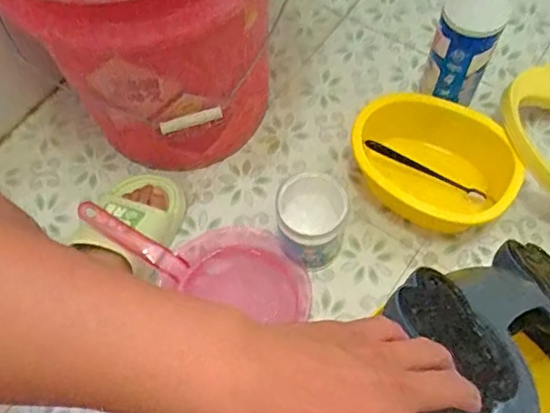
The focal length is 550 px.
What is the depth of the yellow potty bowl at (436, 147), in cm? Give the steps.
Edges: (356, 162), (522, 163)
True size: about 21.9 cm
Size in pixels = sqrt((522 - 356)^2 + (163 - 162)^2) = 166 px
Distance = focal length * true size / size in pixels = 550 * 21.9 / 166 = 72.6 cm
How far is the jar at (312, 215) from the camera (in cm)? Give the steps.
Edges: (312, 172), (312, 269)
True size: about 11.9 cm
Size in pixels = 269 - 172 = 97 px
Distance = focal length * true size / size in pixels = 550 * 11.9 / 97 = 67.5 cm
